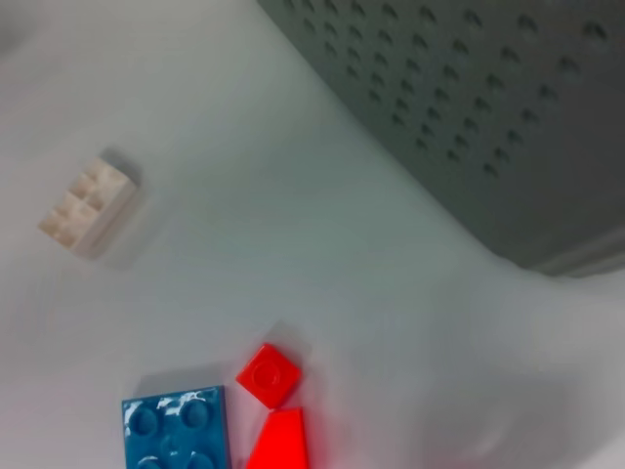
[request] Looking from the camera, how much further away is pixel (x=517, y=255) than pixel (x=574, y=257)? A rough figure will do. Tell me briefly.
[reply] Roughly 3 cm farther from the camera.
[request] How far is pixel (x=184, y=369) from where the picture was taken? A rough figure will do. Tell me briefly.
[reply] The depth is 20 cm.
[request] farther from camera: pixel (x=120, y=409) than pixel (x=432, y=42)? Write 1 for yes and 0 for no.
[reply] 1
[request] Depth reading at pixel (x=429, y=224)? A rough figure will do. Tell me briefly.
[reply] Its depth is about 21 cm.
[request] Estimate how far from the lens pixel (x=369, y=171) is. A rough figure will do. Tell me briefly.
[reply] Depth: 21 cm.
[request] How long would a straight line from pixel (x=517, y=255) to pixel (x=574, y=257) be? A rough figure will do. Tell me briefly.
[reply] It comes to 3 cm.
